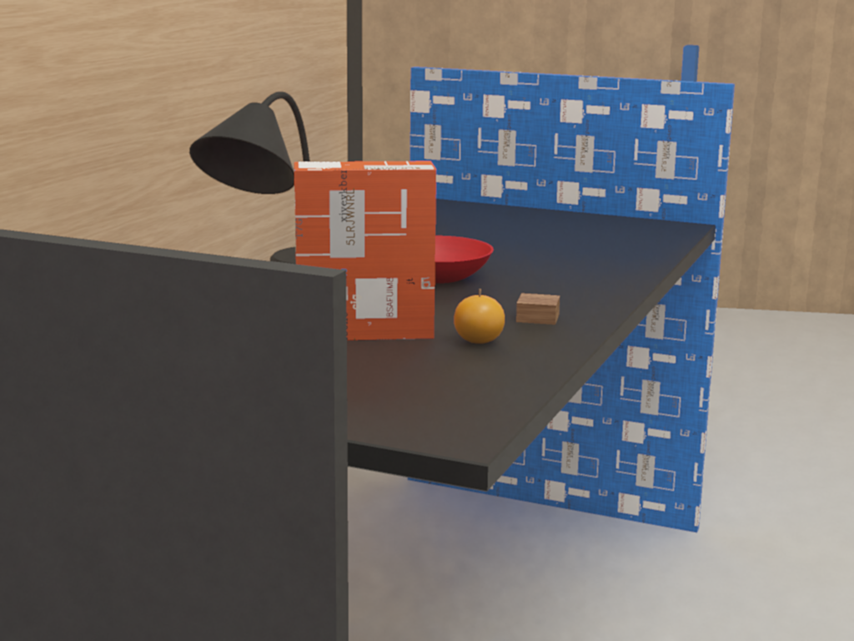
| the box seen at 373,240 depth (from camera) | 5.2 ft |
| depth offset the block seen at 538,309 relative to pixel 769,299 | -7.4 ft |
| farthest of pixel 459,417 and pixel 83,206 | Pixel 83,206 |
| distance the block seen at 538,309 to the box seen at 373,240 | 0.8 ft |
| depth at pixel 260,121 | 5.6 ft |
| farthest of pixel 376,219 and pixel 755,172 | Pixel 755,172 |
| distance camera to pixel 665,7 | 12.3 ft |
